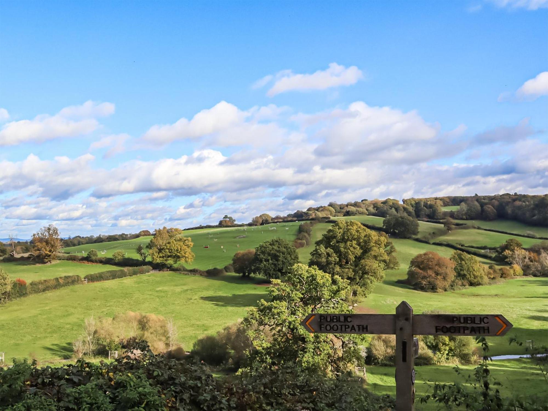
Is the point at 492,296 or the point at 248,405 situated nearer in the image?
the point at 248,405

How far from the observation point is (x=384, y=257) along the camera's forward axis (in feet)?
167

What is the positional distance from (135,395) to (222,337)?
80.0ft

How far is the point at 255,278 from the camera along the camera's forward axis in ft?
204

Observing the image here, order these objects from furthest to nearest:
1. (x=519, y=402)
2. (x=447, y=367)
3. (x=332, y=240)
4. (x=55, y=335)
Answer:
(x=332, y=240)
(x=55, y=335)
(x=447, y=367)
(x=519, y=402)

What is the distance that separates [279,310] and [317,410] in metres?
16.4

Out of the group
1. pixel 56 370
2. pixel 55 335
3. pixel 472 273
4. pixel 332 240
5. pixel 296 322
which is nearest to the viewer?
pixel 56 370

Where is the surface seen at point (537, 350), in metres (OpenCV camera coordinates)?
(4.72, 2.59, 7.69)

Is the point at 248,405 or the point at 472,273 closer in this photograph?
the point at 248,405

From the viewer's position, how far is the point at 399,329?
6.84 metres

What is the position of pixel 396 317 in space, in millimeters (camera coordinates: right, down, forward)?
(1949, 1784, 6836)

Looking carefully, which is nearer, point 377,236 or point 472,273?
point 377,236

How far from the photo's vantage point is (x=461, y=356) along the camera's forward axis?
32875 millimetres

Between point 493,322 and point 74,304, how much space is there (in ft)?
172

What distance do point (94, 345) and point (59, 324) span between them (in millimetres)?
12210

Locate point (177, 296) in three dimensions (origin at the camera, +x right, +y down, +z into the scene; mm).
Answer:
(-12320, 11586, 54719)

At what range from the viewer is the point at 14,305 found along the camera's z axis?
4875cm

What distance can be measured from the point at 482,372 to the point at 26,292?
2225 inches

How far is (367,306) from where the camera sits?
49.6 m

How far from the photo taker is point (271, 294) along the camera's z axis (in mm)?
26000

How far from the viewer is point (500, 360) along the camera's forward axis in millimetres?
31438

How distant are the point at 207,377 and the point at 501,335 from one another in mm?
5384

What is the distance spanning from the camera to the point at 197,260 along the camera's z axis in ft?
249
